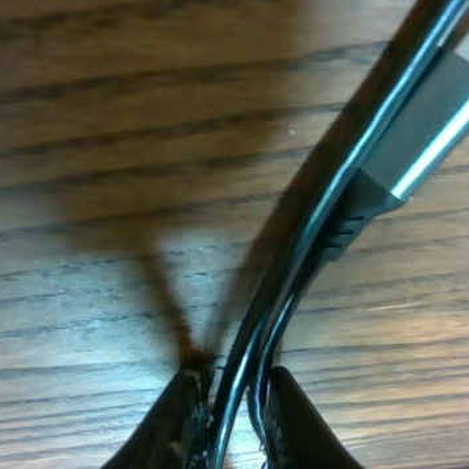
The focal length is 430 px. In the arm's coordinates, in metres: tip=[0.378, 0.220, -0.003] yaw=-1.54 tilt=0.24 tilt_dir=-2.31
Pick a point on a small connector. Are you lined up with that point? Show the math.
Small connector: pixel (457, 91)
Where the gripper would land: (240, 386)
Error right in the image ~ 0.032 m
Error up in the image ~ 0.064 m
Image right, in the arm's axes = (cos(yaw), sin(yaw)) = (cos(-1.54), sin(-1.54)) = (0.031, -1.000)
Image up, in the arm's axes = (-sin(yaw), cos(yaw)) = (1.000, 0.031)
Move = error right * image right + error up * image up = 0.032 * (0.031, -1.000) + 0.064 * (1.000, 0.031) = (0.065, -0.030) m
Target = tip + move = (0.378, 0.220) + (0.065, -0.030) = (0.443, 0.190) m
Length of the move = sqrt(0.065**2 + (-0.030)**2) = 0.072 m
Lined up (within 0.02 m)? 0.072 >= 0.02, so no
